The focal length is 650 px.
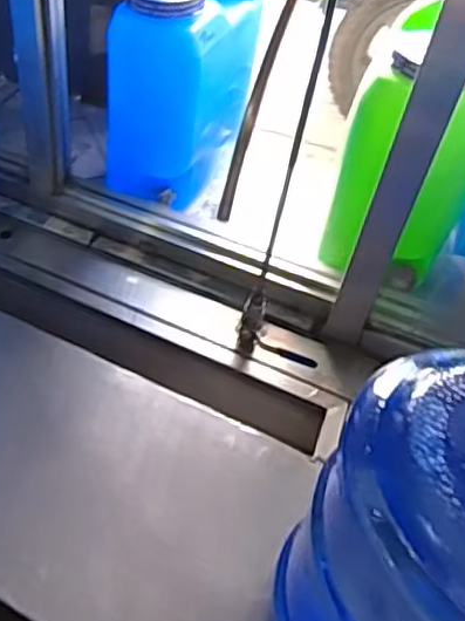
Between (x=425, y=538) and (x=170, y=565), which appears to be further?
(x=170, y=565)

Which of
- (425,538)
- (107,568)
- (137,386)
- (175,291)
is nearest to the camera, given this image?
(425,538)

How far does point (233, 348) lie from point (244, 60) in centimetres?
47.7

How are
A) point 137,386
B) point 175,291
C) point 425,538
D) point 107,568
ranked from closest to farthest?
point 425,538 → point 107,568 → point 137,386 → point 175,291

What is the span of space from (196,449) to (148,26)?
60.0 centimetres

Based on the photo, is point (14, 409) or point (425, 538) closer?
point (425, 538)

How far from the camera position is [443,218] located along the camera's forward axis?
103.9 cm

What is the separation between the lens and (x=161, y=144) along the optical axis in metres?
1.08

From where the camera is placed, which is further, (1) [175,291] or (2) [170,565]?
(1) [175,291]

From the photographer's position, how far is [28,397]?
922 millimetres

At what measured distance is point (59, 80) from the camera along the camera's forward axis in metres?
0.96

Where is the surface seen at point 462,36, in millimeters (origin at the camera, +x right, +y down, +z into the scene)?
(224, -274, 663)

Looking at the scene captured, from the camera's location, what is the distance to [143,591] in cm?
82.9

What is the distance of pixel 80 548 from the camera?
2.726 feet

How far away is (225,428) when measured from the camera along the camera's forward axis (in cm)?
94.6

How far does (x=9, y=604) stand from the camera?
0.78 metres

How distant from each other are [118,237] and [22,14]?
42.2 cm

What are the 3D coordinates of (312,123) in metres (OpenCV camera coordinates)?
(0.229, -0.559, 1.950)

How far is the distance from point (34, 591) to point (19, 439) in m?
0.17

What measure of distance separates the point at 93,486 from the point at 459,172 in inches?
25.69

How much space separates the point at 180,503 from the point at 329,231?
18.68 inches

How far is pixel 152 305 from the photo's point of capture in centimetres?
107.4

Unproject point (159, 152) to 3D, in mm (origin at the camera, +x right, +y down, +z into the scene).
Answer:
(-125, -270, 1093)
